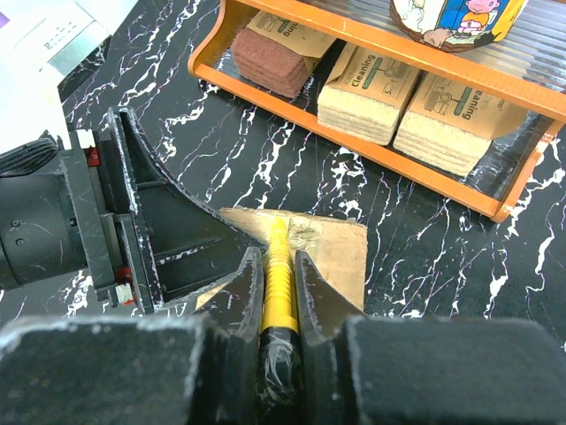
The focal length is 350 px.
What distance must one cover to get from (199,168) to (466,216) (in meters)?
0.366

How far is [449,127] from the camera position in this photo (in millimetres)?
391

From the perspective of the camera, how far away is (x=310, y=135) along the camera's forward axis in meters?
0.497

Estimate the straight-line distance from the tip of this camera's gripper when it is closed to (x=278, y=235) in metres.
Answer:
0.015

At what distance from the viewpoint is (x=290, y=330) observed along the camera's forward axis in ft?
0.302

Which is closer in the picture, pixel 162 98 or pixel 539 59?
pixel 539 59

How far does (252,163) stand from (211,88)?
15.8 centimetres

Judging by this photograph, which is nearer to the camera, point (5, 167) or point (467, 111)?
point (5, 167)

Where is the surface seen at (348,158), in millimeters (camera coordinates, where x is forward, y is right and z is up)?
(476, 86, 80)

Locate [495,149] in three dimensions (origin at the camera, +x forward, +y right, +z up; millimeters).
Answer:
(445, 271, 87)

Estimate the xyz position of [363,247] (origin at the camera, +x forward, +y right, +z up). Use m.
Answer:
(0.216, 0.048, -0.019)

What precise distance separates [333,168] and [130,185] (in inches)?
13.64

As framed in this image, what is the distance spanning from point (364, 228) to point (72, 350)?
0.656 feet

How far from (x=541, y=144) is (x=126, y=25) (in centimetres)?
69.3

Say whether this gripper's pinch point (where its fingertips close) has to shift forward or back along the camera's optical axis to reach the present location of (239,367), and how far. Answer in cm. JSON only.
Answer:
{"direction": "back", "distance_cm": 9.5}

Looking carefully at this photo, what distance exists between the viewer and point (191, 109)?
0.547 m

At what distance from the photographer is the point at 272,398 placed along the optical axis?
0.253 feet

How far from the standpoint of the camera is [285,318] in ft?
0.318

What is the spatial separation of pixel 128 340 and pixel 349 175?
1.478ft

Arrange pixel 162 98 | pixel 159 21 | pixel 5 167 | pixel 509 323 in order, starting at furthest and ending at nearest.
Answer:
pixel 159 21 → pixel 162 98 → pixel 5 167 → pixel 509 323

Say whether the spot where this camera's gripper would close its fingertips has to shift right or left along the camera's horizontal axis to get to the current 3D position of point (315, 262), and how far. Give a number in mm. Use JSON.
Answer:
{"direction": "right", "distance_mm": 20}

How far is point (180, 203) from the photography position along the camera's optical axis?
0.187 metres

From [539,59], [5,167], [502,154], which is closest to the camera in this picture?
[5,167]

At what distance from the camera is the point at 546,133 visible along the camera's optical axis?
0.384 meters

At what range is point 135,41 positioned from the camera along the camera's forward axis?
61.9 cm

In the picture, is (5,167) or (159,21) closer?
(5,167)

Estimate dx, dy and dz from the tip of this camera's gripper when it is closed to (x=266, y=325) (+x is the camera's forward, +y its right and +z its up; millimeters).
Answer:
(-53, -4, -11)
